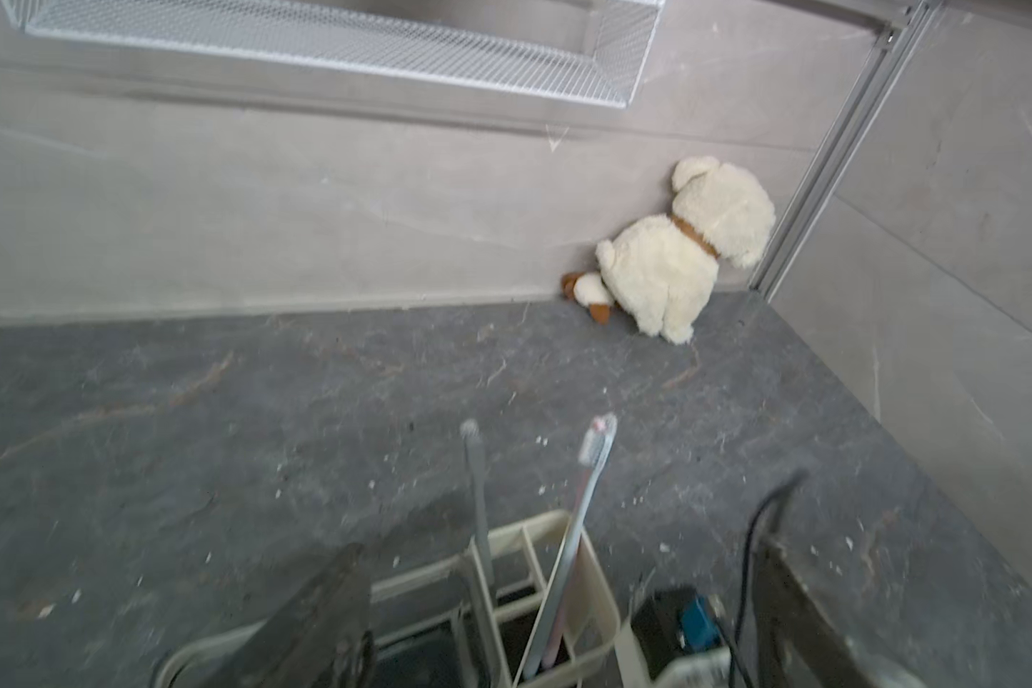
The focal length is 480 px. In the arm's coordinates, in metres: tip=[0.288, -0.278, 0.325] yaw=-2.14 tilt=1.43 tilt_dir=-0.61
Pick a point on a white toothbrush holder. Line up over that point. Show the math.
White toothbrush holder: at (592, 583)
Where the gripper would land: below the image
Offset right in the image: about 0.071 m
Offset up in the image: about 0.106 m
Image right, in the arm's axes = (cos(yaw), sin(yaw)) = (cos(-2.14), sin(-2.14)) = (-0.539, -0.842)
Image up, in the arm's axes = (-sin(yaw), cos(yaw)) = (0.842, -0.539)
Move = offset right * image right + offset up * image up = 0.071 * (-0.539, -0.842) + 0.106 * (0.842, -0.539) = (0.051, -0.117) m
New position = tip + move = (0.288, -0.278) + (0.051, -0.117) = (0.339, -0.395) m
Length of the move = sqrt(0.051^2 + (-0.117)^2) = 0.128 m
Already lined up (within 0.02 m)? 0.128 >= 0.02, so no
